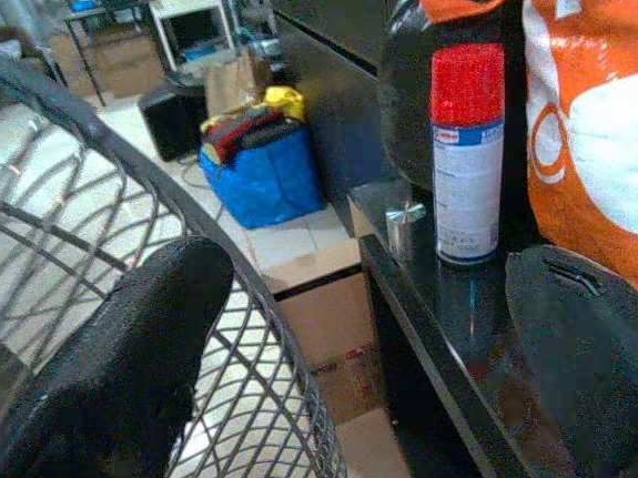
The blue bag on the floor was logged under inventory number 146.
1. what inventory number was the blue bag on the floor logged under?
The blue bag was logged under inventory number 146.
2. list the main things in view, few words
spray can, orange and white bag, blue bag, wire mesh, cardboard, tiled floor
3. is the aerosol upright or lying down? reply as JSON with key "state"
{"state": "upright"}
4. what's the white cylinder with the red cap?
It's a spray can.
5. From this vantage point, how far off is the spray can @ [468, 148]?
~36.1 cm
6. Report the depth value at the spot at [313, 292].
~89.1 cm
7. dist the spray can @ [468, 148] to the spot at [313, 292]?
~57.5 cm
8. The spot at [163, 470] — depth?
~7.3 cm
